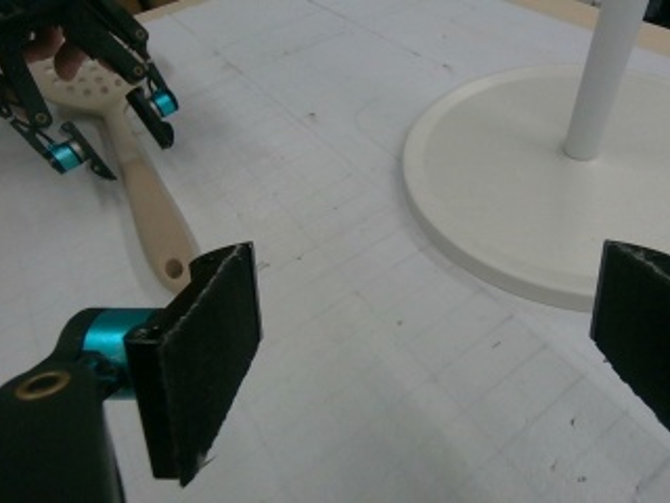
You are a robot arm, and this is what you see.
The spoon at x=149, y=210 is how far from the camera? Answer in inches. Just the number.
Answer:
10.8
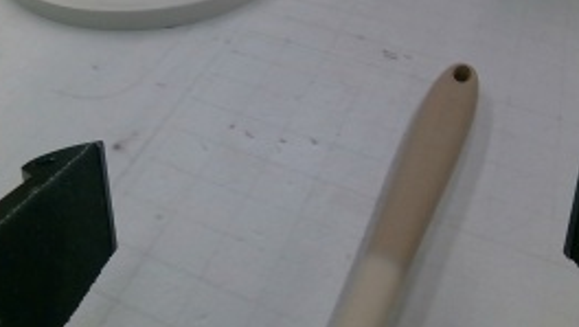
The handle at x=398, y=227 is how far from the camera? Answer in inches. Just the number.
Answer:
7.1
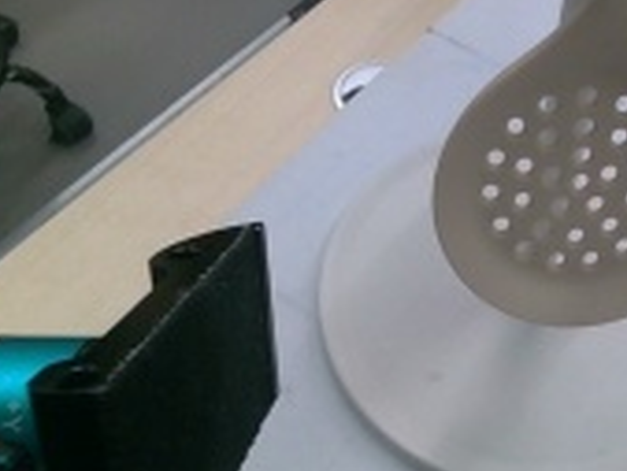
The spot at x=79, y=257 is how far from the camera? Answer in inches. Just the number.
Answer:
17.6
